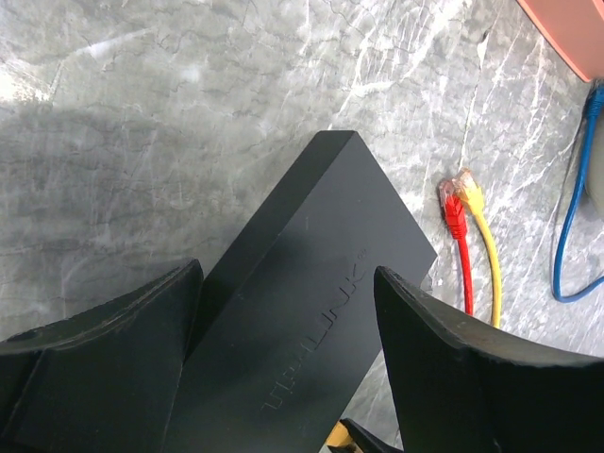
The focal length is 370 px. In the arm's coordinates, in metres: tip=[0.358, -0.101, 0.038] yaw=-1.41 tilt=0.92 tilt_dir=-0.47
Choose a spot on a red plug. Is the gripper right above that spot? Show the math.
Red plug: at (451, 205)
Where the gripper would land: (286, 272)
Offset right in the picture ≈ 0.146 m
Offset up in the picture ≈ 0.017 m
Picture right, in the arm's axes = (cos(yaw), sin(yaw)) = (cos(-1.41), sin(-1.41)) = (0.160, -0.987)
Picture up, in the arm's axes = (-sin(yaw), cos(yaw)) = (0.987, 0.160)
Move = offset right · picture right + offset up · picture up = 0.146 · (0.160, -0.987) + 0.017 · (0.987, 0.160) = (0.040, -0.141) m
New position = tip + move = (0.358, -0.101) + (0.040, -0.141) = (0.398, -0.242) m
Distance to move = √(0.040² + (-0.141)²) = 0.147 m
Lined up (within 0.02 m)? 0.147 ≥ 0.02, so no
